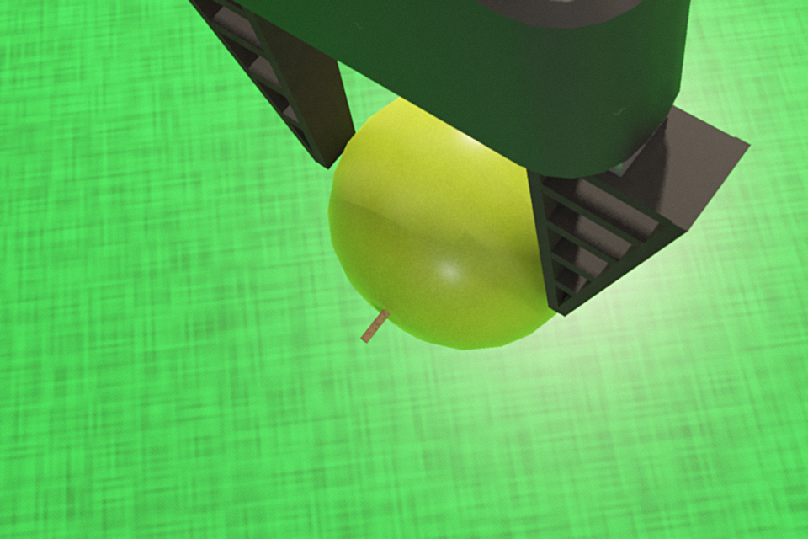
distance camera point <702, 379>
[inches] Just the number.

19.9

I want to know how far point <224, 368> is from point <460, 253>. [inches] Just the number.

9.0

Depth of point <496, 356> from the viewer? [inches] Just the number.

20.2

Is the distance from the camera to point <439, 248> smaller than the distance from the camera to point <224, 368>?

yes

